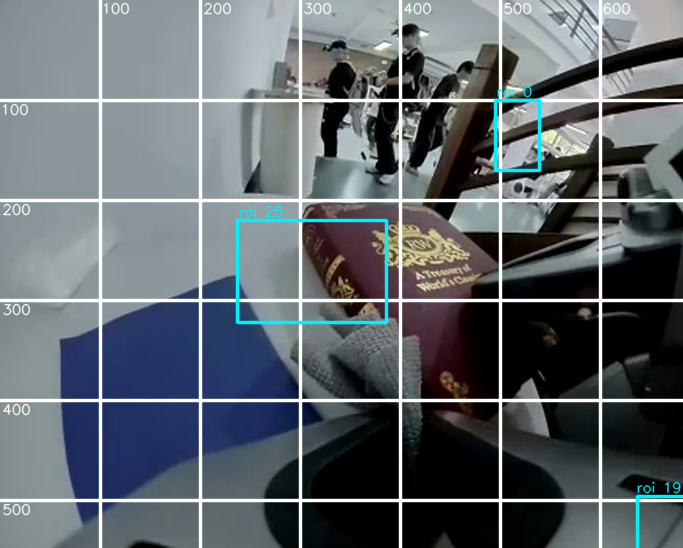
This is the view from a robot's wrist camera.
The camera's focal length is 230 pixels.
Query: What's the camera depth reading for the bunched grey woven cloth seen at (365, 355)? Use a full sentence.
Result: The distance between the lens and the bunched grey woven cloth seen at (365, 355) is 4.2 inches.
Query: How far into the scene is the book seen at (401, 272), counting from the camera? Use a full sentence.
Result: The book seen at (401, 272) is at a depth of 6.6 inches.
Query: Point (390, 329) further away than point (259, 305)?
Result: no
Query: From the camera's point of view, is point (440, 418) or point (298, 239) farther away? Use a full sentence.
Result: Depth comparison of point (298, 239) and point (440, 418): the farther is point (298, 239).
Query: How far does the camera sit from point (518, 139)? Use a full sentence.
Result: Looking through the camera, point (518, 139) is about 31.3 inches away.
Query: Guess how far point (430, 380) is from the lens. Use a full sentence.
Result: The distance from the camera to point (430, 380) is 4.3 inches.
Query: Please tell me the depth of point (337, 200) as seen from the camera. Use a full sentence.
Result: Point (337, 200) appears at a camera distance of 75.7 inches.
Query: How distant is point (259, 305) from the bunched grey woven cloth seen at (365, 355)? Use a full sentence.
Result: The distance from the bunched grey woven cloth seen at (365, 355) to point (259, 305) is 4.2 inches.
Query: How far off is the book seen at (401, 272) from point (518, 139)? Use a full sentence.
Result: Between point (518, 139) and the book seen at (401, 272), the distance is 44.9 inches.
